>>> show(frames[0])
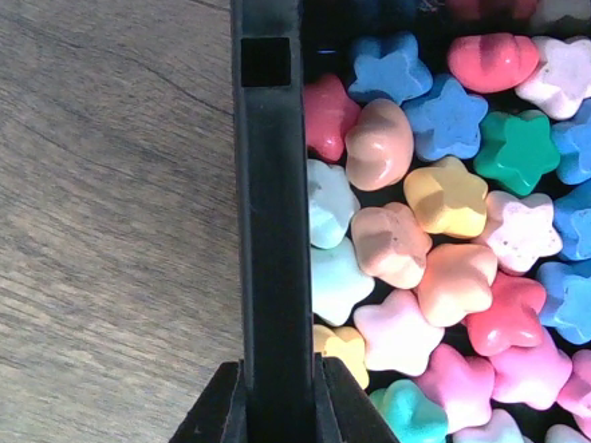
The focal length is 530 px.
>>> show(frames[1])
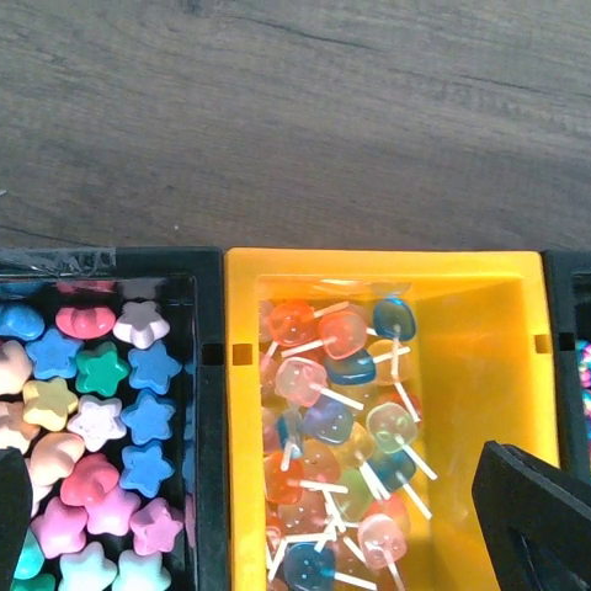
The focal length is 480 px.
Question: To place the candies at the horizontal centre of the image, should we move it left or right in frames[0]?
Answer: Left

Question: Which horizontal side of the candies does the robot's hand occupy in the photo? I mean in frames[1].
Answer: Right

